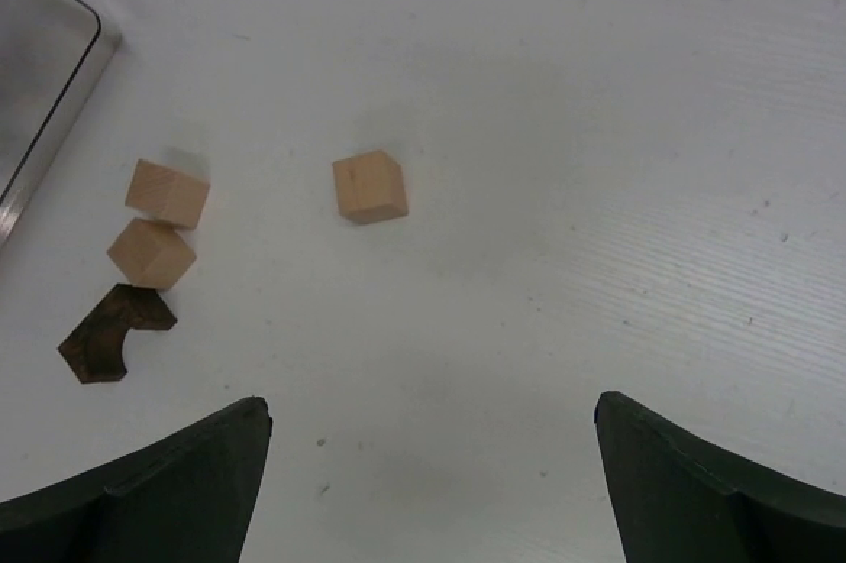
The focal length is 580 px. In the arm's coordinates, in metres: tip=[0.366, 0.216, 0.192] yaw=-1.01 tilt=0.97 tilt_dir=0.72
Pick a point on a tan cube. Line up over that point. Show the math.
Tan cube: pixel (151, 255)
Where the gripper would land: (514, 391)
Gap right in the picture ≈ -0.203 m
Gap up in the picture ≈ 0.080 m
Picture right, in the arm's axes = (cos(yaw), sin(yaw)) = (cos(-1.01), sin(-1.01)) = (0.532, -0.847)
Picture up, in the arm's axes = (-sin(yaw), cos(yaw)) = (0.847, 0.532)
Move = gap right · picture right + gap up · picture up = -0.203 · (0.532, -0.847) + 0.080 · (0.847, 0.532) = (-0.040, 0.215) m
New position = tip + move = (0.366, 0.216) + (-0.040, 0.215) = (0.326, 0.431) m
Length of the move = √((-0.040)² + 0.215²) = 0.219 m
Lined up to begin with (within 0.02 m)? 0.219 ≥ 0.02, so no
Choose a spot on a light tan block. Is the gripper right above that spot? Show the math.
Light tan block: pixel (167, 194)
Where the gripper would land: (514, 391)
Gap right in the picture ≈ -0.192 m
Gap up in the picture ≈ 0.115 m
Picture right, in the arm's axes = (cos(yaw), sin(yaw)) = (cos(-1.01), sin(-1.01)) = (0.532, -0.847)
Picture up, in the arm's axes = (-sin(yaw), cos(yaw)) = (0.847, 0.532)
Move = gap right · picture right + gap up · picture up = -0.192 · (0.532, -0.847) + 0.115 · (0.847, 0.532) = (-0.005, 0.224) m
New position = tip + move = (0.366, 0.216) + (-0.005, 0.224) = (0.361, 0.440) m
Length of the move = √((-0.005)² + 0.224²) = 0.224 m
Lined up (within 0.02 m)? 0.224 ≥ 0.02, so no
